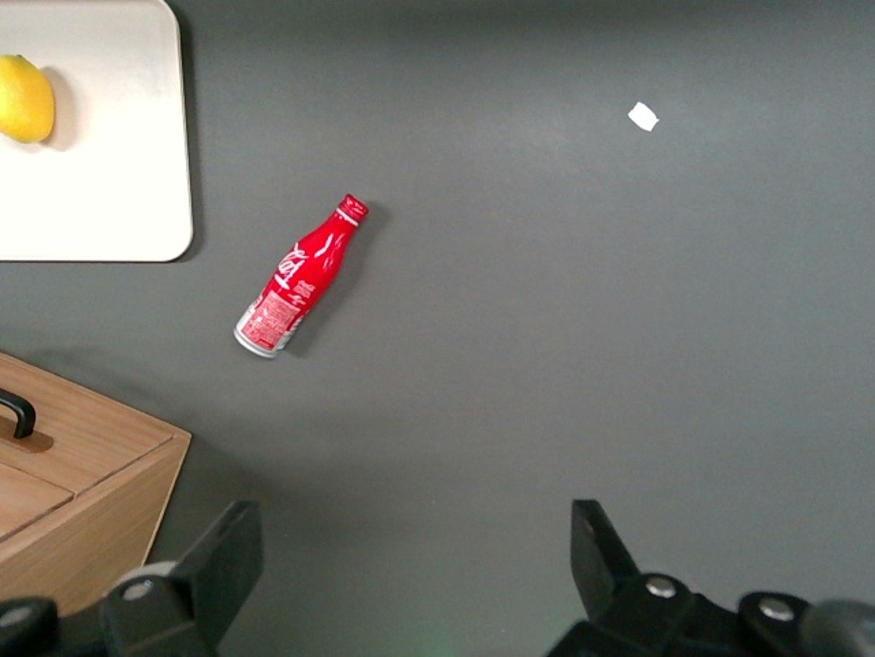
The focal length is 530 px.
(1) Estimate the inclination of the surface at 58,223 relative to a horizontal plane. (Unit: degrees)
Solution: approximately 0°
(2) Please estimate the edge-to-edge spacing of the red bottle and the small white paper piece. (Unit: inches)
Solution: approximately 11.3 in
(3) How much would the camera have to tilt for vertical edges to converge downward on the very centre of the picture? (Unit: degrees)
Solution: approximately 8°
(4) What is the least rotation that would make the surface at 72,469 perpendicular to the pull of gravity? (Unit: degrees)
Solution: approximately 85°
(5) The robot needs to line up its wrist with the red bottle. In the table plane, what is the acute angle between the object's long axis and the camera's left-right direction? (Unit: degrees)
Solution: approximately 51°
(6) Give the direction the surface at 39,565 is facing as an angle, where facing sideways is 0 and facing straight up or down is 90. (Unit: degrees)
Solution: approximately 2°
